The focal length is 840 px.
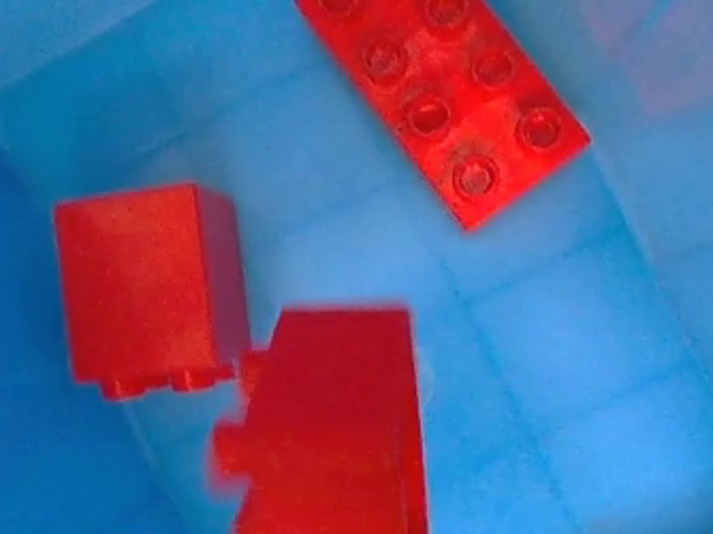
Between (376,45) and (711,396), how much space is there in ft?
0.35

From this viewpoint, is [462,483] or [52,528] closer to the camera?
[52,528]

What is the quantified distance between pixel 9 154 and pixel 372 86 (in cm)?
9.2

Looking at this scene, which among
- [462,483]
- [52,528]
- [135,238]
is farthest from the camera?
[462,483]

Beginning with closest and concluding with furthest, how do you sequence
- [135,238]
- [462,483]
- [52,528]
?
[52,528]
[135,238]
[462,483]

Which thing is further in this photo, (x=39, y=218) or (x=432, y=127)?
(x=39, y=218)

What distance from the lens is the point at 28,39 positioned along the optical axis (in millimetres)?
191

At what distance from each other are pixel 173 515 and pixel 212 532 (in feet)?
0.03

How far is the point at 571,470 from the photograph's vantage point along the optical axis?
0.19 m

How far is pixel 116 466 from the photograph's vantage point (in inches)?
7.12

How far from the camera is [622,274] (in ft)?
0.62

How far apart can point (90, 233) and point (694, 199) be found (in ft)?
0.38

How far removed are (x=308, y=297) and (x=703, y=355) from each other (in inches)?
3.48

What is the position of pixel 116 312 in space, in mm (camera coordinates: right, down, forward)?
(-50, 9, 171)

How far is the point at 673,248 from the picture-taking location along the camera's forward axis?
176mm

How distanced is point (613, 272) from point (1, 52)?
148 mm

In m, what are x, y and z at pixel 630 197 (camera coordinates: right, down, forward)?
(0.059, -0.015, 0.184)

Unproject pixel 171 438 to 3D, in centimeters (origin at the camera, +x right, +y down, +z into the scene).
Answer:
(-4.5, 4.1, 19.9)

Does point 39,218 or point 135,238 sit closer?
point 135,238

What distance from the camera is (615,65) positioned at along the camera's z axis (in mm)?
154

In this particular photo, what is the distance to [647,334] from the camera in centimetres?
19.0

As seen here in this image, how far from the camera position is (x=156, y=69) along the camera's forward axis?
0.663ft

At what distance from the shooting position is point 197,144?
201 mm
